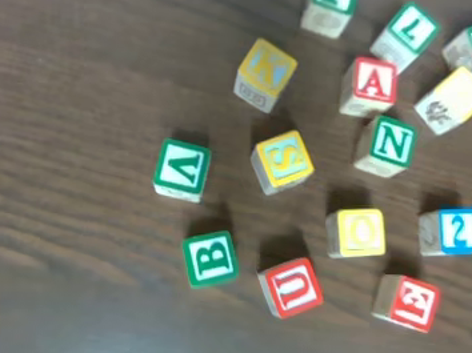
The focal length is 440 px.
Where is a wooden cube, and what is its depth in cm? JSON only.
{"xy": [267, 67], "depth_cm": 27.9}
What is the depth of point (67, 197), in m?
0.282
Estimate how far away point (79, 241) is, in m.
0.281
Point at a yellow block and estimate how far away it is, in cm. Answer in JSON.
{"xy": [286, 159], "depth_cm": 27.5}
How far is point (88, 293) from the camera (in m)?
0.279
